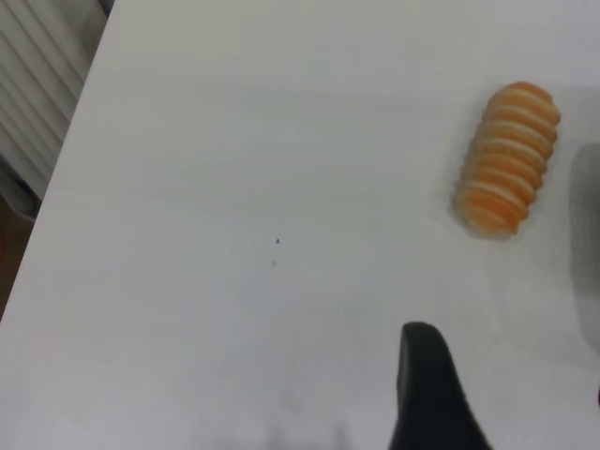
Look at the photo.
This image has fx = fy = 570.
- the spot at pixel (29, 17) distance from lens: 624mm
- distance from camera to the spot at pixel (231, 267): 484mm
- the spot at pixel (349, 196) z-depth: 506mm
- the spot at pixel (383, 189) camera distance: 507mm
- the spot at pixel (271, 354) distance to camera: 454mm
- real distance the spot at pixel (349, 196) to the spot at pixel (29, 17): 409mm
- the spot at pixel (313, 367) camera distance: 449mm
